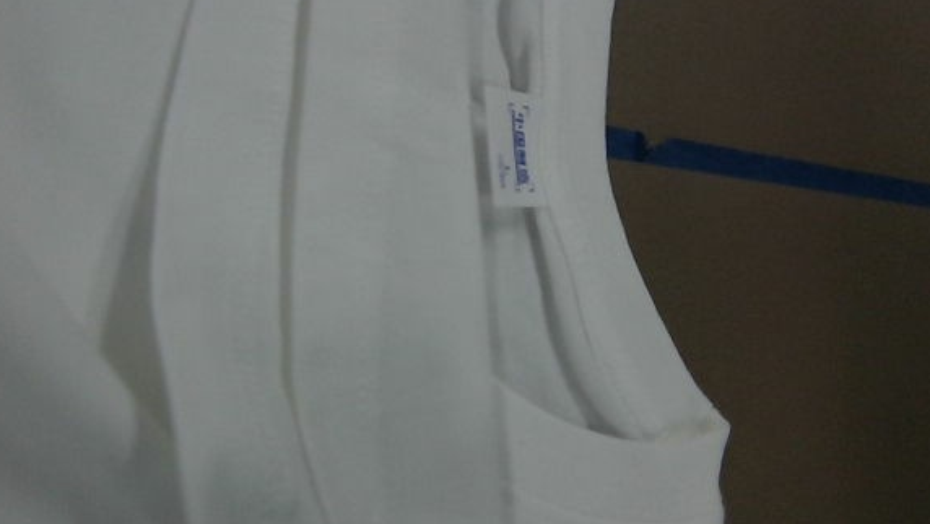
In the real world, the longest dimension of the small label near <514, 117> is about 32 millimeters.
Relative to the camera, the small label near <514, 117> sits at a depth of 203 millimeters.
